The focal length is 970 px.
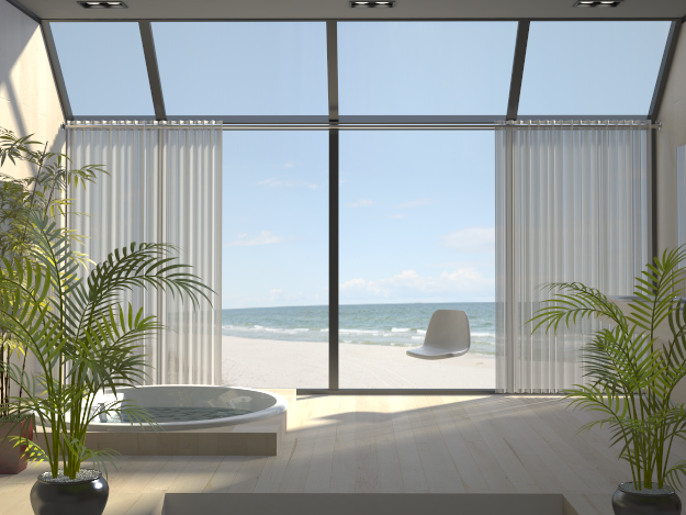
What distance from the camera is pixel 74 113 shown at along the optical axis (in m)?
16.4

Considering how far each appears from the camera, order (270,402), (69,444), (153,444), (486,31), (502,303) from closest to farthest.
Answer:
(69,444)
(153,444)
(270,402)
(502,303)
(486,31)

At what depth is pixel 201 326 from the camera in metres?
7.46

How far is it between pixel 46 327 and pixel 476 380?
1450cm

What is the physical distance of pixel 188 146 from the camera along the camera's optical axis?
7.39m

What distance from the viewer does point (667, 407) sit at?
388cm

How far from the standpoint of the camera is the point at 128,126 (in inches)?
291

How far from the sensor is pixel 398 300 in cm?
1778

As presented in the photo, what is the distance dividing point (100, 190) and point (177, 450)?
281cm

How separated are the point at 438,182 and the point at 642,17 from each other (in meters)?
10.9

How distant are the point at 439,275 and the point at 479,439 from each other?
1200 centimetres

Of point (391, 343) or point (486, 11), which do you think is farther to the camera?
point (391, 343)

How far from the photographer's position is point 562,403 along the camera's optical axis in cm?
709

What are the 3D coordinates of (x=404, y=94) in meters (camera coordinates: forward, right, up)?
(17.73, 1.13, 2.98)

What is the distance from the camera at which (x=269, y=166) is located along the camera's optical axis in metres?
17.6

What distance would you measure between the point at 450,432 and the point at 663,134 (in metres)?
2.94

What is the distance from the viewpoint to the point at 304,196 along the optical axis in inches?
698

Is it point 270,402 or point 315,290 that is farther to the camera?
point 315,290

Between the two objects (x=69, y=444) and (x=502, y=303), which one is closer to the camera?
(x=69, y=444)

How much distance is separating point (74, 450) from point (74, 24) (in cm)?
1392

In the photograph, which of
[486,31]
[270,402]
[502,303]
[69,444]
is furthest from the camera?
[486,31]

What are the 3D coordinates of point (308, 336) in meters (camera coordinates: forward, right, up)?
(17.76, -0.62, -1.43)

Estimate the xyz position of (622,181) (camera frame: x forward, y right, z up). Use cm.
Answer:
(736, 213, 58)
